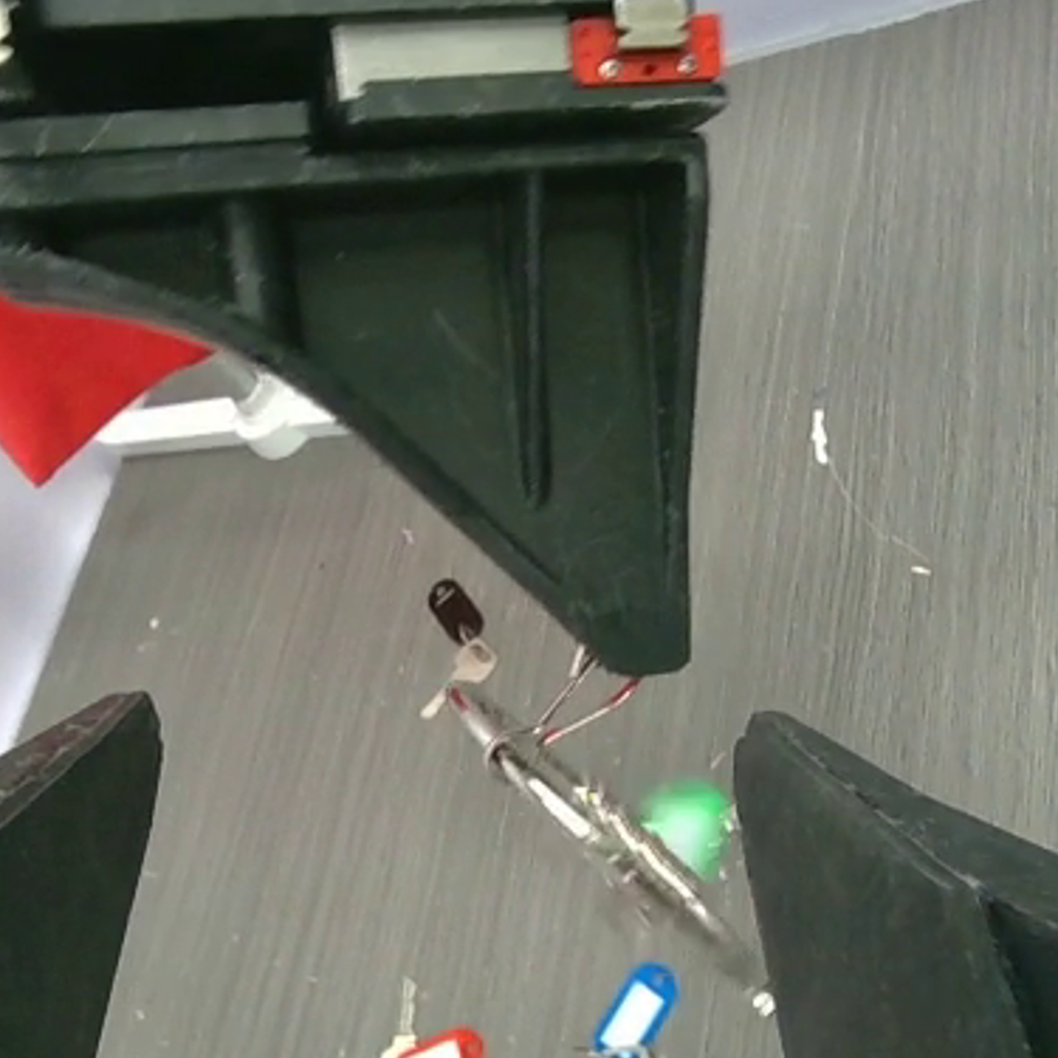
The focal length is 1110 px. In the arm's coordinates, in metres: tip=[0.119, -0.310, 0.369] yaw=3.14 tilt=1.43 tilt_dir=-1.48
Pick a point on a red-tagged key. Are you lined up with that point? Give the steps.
Red-tagged key: at (450, 1056)
Where the gripper would land if lowered vertically: (961, 1045)
Offset right in the picture ≈ -0.222 m
Offset up in the picture ≈ 0.010 m
Picture right, in the arm's axes = (cos(yaw), sin(yaw)) = (cos(3.14), sin(3.14)) = (-1.000, 0.002)
Picture up, in the arm's axes = (-sin(yaw), cos(yaw)) = (-0.002, -1.000)
Move = offset right · picture right + offset up · picture up = -0.222 · (-1.000, 0.002) + 0.010 · (-0.002, -1.000) = (0.222, -0.010) m
Goal = tip + move = (0.119, -0.310) + (0.222, -0.010) = (0.341, -0.320) m
Length of the move = √(0.222² + (-0.010)²) = 0.222 m
Lined up (within 0.02 m)? 0.222 ≥ 0.02, so no
